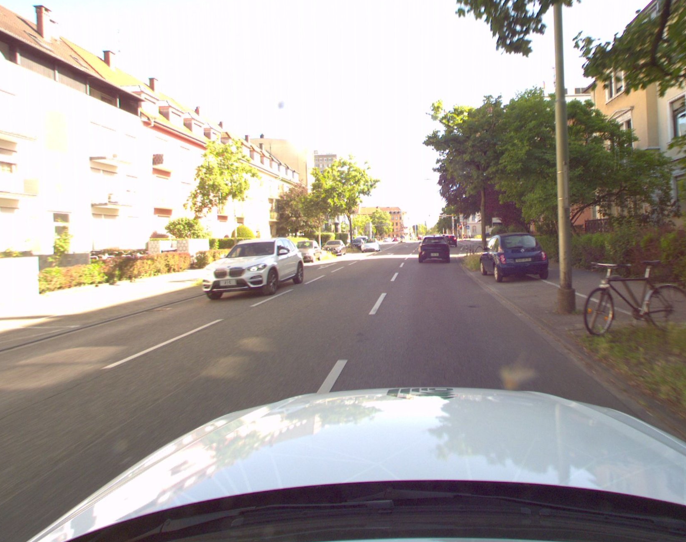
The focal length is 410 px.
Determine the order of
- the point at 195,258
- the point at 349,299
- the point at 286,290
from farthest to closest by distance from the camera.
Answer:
the point at 195,258 > the point at 286,290 > the point at 349,299

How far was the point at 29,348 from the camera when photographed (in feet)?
25.5

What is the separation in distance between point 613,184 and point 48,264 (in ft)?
73.1

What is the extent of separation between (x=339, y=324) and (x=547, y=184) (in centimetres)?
1209

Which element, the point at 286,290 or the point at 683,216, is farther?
the point at 286,290

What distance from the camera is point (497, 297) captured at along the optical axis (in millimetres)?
9590

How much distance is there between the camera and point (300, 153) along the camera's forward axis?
70.3m

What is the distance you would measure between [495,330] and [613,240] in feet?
25.8

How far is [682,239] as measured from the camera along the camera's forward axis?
8.35 metres

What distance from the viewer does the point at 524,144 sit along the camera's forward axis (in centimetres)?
1456

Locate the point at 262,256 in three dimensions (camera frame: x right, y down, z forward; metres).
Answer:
(-2.29, -0.48, 12.98)

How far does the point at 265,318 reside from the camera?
8245 millimetres

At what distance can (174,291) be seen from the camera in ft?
48.9

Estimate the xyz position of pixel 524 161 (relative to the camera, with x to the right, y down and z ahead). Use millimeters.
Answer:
(7428, -4374, 15180)

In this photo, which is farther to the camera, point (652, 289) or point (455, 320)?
point (455, 320)

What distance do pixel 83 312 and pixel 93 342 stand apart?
4.47 metres

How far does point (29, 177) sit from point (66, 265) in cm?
932

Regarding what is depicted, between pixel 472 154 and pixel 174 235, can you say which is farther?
pixel 174 235

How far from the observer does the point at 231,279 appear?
1191 centimetres

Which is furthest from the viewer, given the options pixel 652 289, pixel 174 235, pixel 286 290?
pixel 174 235

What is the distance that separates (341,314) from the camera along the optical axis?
8.15m

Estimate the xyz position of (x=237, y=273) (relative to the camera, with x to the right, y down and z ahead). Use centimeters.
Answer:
(-276, 4, 1193)

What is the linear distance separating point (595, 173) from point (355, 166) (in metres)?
32.4
